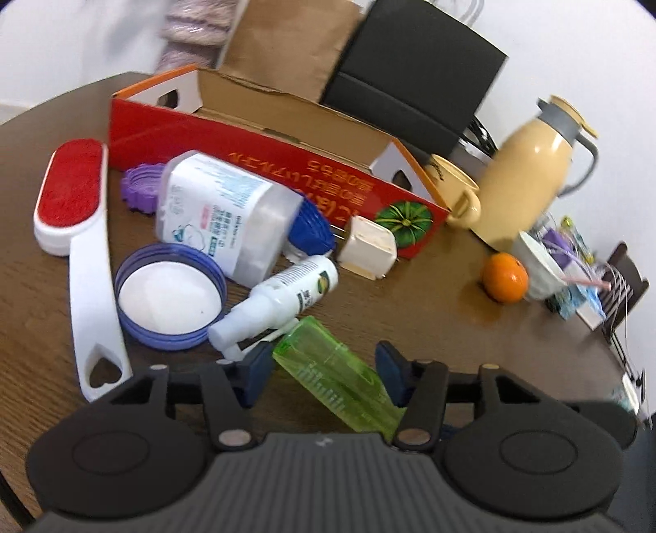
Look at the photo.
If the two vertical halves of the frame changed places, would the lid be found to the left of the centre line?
No
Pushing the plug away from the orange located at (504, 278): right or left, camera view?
Left
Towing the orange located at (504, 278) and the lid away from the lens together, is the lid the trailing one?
Yes
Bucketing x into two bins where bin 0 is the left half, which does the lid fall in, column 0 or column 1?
Column 0
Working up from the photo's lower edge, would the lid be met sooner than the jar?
Yes
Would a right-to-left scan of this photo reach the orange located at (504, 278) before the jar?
Yes
